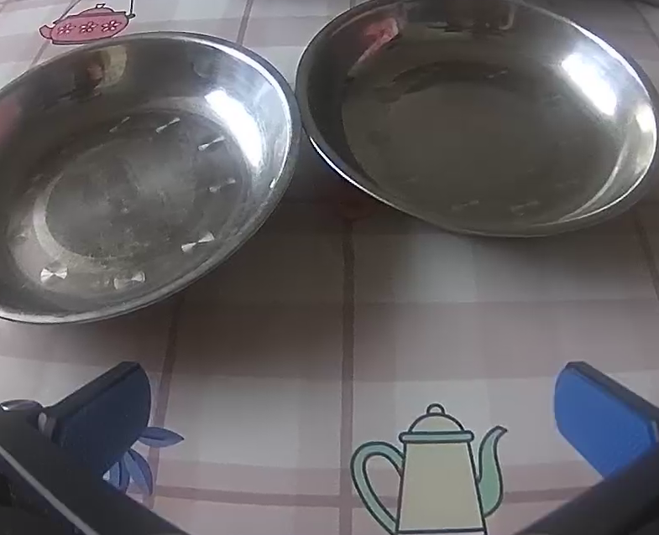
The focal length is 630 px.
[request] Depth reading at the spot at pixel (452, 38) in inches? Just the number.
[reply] 14.1
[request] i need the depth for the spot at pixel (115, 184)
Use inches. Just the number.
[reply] 12.3
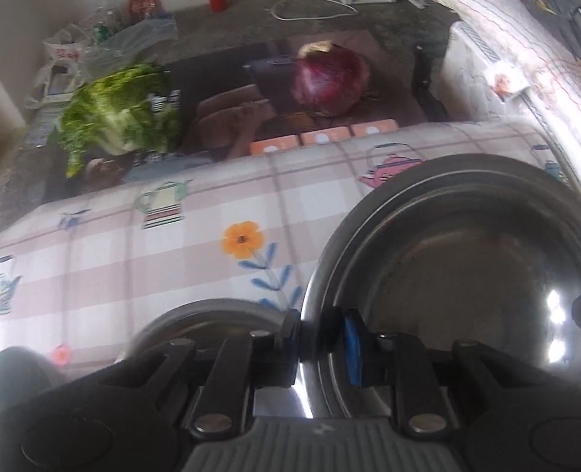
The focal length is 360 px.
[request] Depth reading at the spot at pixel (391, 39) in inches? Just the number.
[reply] 49.1
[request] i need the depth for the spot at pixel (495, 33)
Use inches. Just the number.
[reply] 15.2
